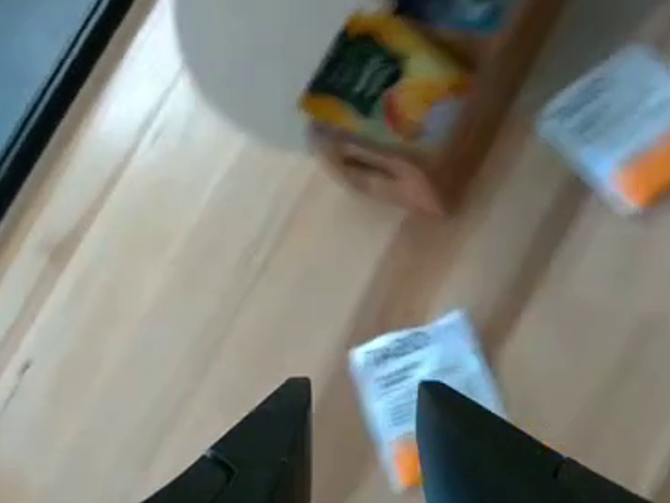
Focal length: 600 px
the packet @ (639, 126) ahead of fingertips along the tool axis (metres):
0.23
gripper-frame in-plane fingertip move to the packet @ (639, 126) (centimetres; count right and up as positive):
+16, +4
